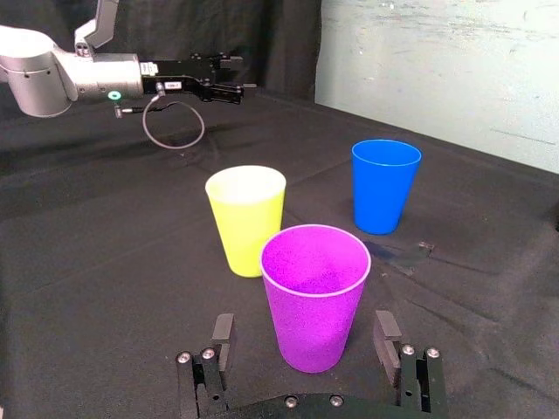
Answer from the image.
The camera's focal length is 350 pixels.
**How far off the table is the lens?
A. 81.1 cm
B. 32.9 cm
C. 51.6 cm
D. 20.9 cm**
D

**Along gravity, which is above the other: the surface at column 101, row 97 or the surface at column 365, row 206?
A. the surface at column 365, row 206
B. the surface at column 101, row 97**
B

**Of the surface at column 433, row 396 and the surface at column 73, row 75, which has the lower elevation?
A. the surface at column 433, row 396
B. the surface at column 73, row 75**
A

